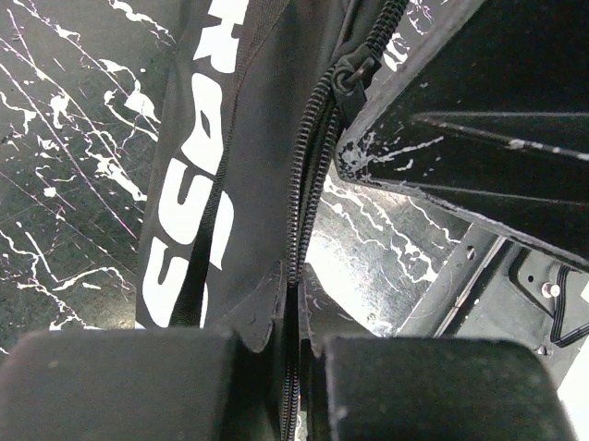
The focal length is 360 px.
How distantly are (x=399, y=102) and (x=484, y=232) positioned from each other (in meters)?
0.288

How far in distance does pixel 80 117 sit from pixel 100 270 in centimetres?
9.9

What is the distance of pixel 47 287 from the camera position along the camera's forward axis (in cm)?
22.5

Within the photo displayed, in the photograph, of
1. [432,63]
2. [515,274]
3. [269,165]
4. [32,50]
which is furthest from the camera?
[515,274]

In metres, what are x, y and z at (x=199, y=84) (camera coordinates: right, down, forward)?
(-0.046, -0.066, 0.175)

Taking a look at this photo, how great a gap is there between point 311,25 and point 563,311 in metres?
0.336

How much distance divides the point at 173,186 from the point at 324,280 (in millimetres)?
136

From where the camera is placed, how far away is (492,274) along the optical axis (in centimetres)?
31.0

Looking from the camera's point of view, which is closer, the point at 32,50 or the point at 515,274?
the point at 32,50

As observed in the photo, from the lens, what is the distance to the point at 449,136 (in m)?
0.080

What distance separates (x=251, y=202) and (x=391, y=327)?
0.612 feet

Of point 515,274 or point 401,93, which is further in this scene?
point 515,274

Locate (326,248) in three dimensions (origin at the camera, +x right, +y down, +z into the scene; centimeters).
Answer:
(2.4, 2.1, 27.1)

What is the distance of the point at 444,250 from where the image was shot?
29.7 centimetres

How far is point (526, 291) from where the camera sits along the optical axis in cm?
30.9

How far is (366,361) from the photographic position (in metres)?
0.032

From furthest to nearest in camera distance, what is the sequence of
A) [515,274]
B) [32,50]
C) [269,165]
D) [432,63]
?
[515,274], [32,50], [269,165], [432,63]

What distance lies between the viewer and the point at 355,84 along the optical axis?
0.100 m

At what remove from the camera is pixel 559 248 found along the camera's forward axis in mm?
76

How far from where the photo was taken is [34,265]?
22.3cm

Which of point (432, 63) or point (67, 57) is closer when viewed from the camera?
point (432, 63)

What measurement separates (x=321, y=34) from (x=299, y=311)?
0.297 feet

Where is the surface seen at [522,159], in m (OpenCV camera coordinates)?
(0.047, -0.012, 0.073)
